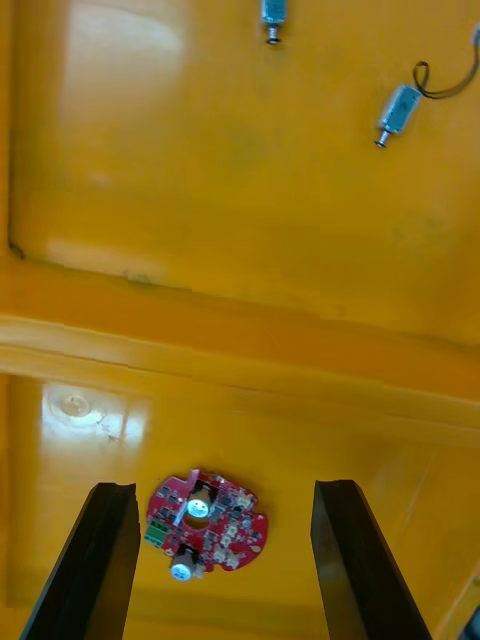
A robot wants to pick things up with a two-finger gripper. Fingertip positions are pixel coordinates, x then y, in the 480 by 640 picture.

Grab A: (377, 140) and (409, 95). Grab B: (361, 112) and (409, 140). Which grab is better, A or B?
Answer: B

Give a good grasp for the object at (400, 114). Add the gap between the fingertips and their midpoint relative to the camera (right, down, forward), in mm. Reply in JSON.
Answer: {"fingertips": [[363, 103], [418, 132]], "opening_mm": 33, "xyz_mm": [82, -98, 198]}

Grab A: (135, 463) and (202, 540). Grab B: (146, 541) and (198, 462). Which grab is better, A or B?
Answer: B

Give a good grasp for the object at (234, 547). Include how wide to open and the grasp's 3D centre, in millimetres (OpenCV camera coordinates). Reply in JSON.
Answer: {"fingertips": [[140, 529], [216, 465]], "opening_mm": 86, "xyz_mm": [-39, 138, 286]}

